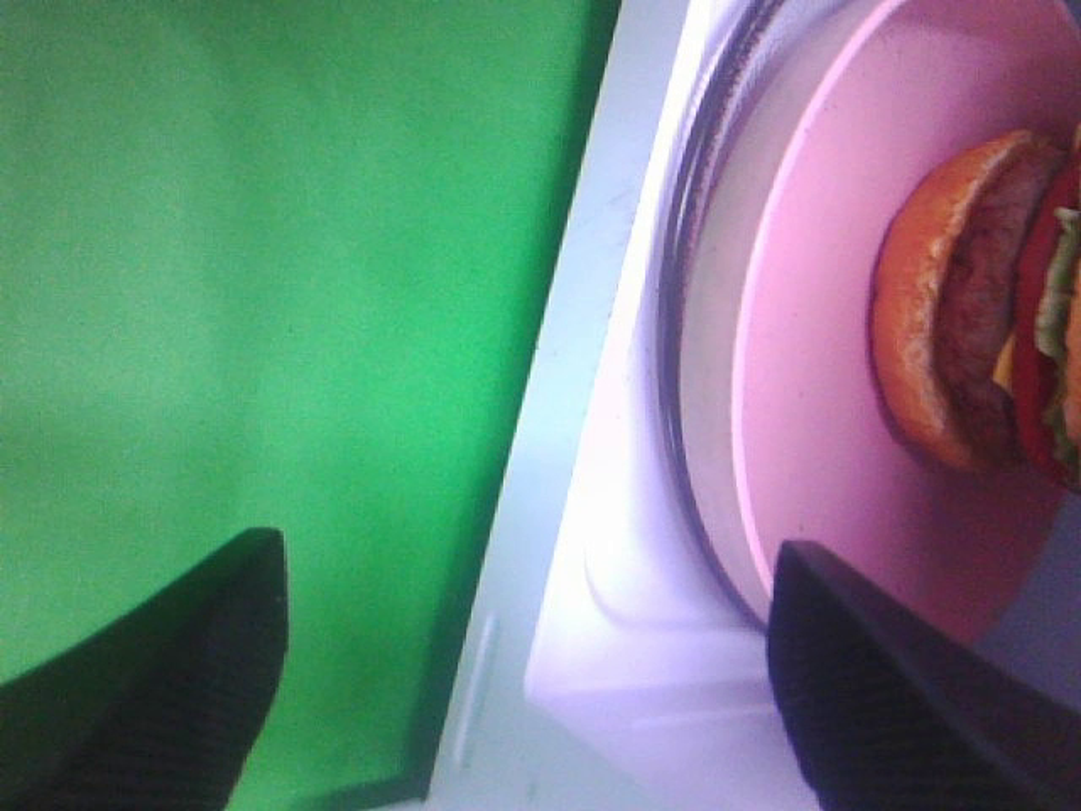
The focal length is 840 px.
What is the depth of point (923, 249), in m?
0.238
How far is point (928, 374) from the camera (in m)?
0.239
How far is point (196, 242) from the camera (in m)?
0.175
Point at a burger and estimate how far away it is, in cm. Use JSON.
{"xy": [973, 303], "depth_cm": 22.5}
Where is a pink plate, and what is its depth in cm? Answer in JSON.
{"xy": [899, 83], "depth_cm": 23.9}
